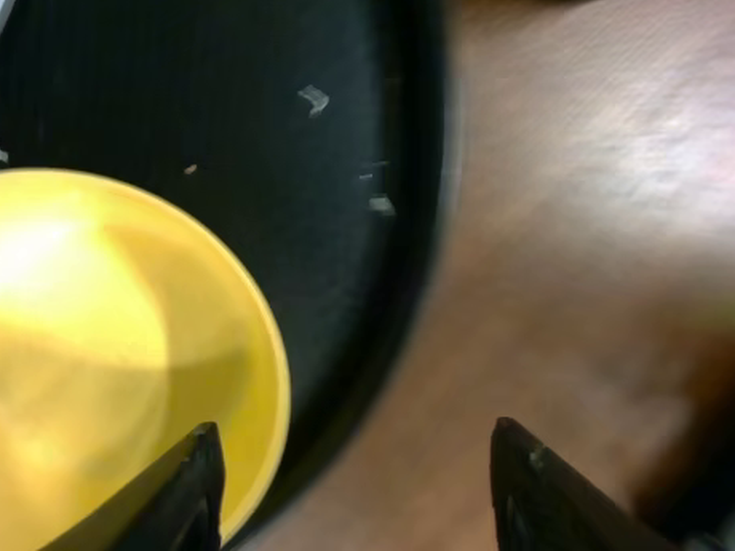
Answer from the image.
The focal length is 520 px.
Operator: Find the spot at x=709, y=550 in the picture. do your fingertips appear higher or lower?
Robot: higher
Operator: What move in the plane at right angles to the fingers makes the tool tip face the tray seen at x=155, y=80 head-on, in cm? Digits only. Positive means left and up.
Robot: +6.7, +5.2
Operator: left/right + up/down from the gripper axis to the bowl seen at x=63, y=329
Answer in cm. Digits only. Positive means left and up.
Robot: +10.1, -2.5
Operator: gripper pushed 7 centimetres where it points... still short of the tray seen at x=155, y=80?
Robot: yes
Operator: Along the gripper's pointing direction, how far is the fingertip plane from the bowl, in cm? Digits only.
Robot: 7.7
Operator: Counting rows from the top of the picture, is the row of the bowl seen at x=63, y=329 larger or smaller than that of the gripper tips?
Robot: smaller
